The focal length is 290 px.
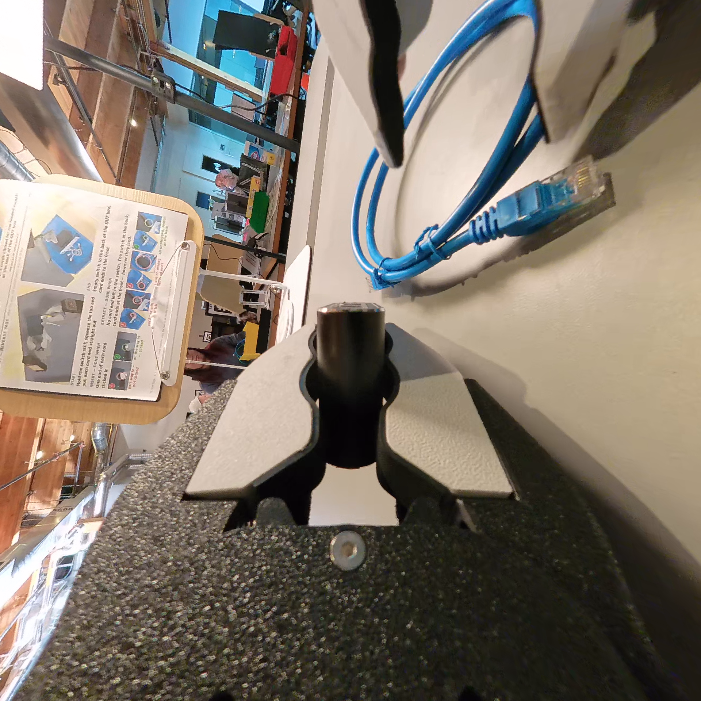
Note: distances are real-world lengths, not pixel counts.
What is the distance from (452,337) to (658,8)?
11.7 centimetres

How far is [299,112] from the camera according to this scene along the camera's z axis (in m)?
1.864

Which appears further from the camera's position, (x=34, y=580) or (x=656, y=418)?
(x=34, y=580)

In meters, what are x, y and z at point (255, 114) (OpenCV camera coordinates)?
(-1.464, -3.634, 4.528)

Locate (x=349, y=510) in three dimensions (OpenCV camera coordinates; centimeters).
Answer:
(0.0, 11.5, 21.2)

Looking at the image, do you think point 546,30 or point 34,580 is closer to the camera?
point 546,30

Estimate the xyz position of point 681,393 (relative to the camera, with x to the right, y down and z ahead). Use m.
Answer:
(0.081, 0.011, 0.072)

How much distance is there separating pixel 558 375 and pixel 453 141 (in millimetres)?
141

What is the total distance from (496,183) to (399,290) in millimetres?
87

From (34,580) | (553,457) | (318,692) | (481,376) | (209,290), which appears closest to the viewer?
(318,692)

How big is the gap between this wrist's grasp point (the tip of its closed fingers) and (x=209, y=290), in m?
1.722

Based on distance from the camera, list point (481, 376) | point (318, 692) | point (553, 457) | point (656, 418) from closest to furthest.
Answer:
point (318, 692) < point (656, 418) < point (553, 457) < point (481, 376)

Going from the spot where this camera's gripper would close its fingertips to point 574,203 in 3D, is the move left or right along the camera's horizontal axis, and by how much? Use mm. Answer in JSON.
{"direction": "right", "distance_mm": 73}

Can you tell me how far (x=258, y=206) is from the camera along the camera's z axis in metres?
2.074

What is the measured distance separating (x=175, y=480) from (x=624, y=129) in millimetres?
158

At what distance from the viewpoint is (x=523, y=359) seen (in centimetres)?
10.9

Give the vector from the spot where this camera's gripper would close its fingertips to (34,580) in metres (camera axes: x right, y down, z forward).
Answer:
(-4.619, 3.371, 4.151)

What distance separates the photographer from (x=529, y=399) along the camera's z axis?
0.345 feet

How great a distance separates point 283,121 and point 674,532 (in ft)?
8.304

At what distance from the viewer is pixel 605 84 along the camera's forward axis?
97 millimetres

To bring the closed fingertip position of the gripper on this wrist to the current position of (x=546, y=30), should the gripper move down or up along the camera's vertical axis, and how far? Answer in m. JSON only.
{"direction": "up", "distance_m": 0.072}

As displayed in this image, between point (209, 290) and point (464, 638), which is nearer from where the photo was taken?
point (464, 638)

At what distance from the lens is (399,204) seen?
8.15 inches

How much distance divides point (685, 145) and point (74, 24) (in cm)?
678.9

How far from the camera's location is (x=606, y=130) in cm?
9.5

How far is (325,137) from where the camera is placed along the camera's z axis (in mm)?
428

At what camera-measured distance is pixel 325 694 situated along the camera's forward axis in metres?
0.036
